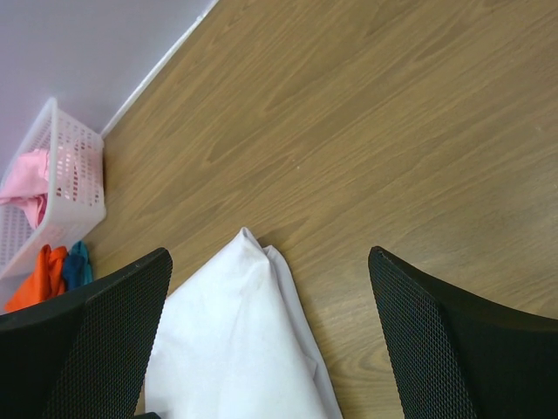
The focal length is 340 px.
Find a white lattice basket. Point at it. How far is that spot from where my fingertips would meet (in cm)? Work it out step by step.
Where the fingertips would meet: at (267, 256), depth ≈ 14.9 cm
White lattice basket: at (76, 209), depth ≈ 57.3 cm
Forward = object depth - fingertip depth = 57.3 - 14.9 = 42.4 cm
Right of the fingertips ≈ -34.1 cm
Down from the fingertips ≈ -2.2 cm
Total distance = √(forward² + right² + down²) = √(42.4² + (-34.1)² + (-2.2)²) = 54.5 cm
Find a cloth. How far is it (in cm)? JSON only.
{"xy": [235, 353], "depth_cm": 31.4}
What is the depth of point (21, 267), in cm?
64.2
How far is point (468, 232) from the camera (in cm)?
23.8
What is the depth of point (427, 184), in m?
0.261
